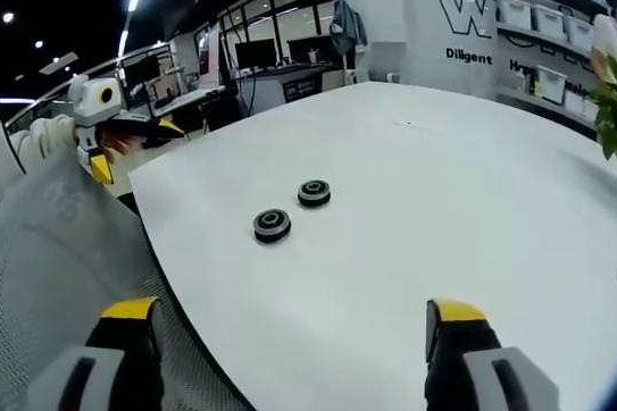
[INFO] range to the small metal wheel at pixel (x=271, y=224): 10 in.
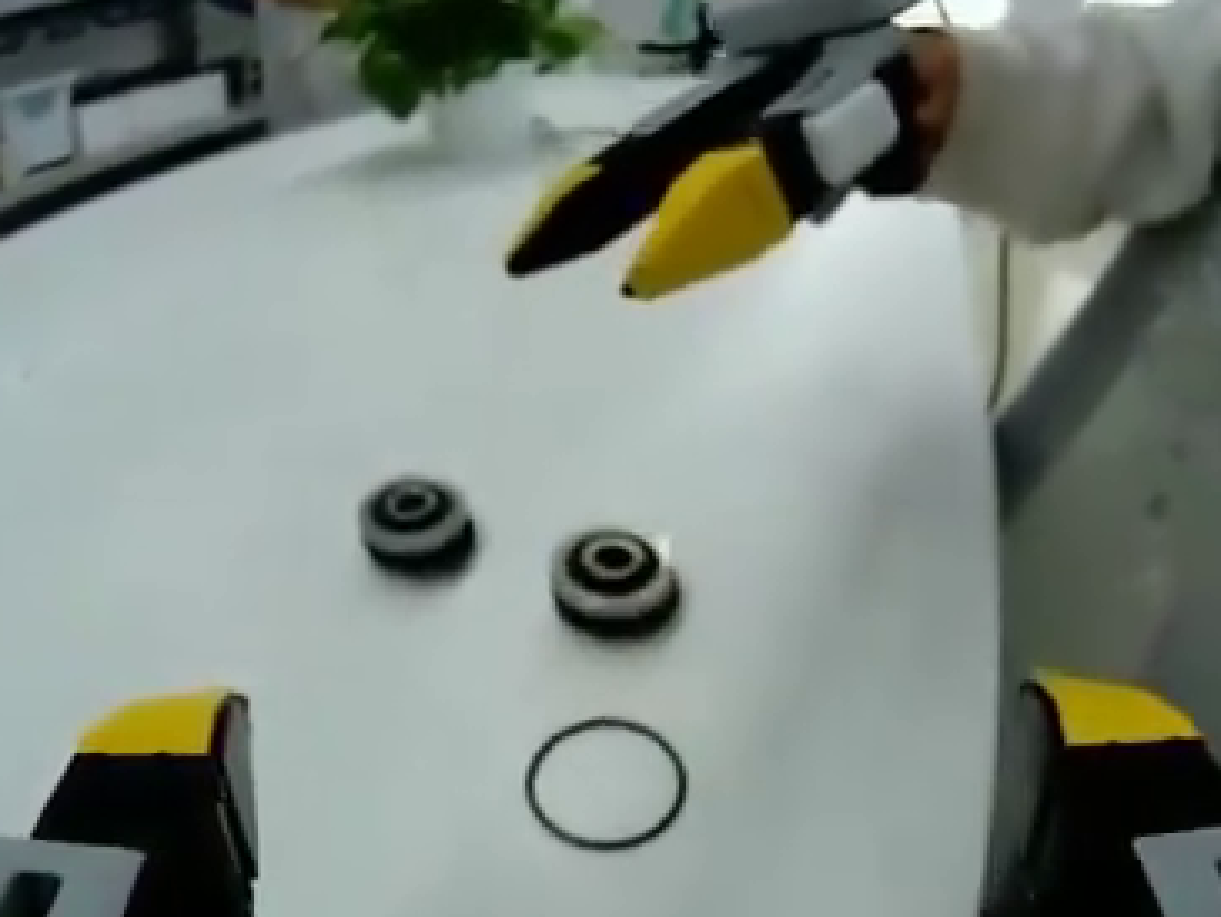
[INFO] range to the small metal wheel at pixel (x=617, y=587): 9 in.
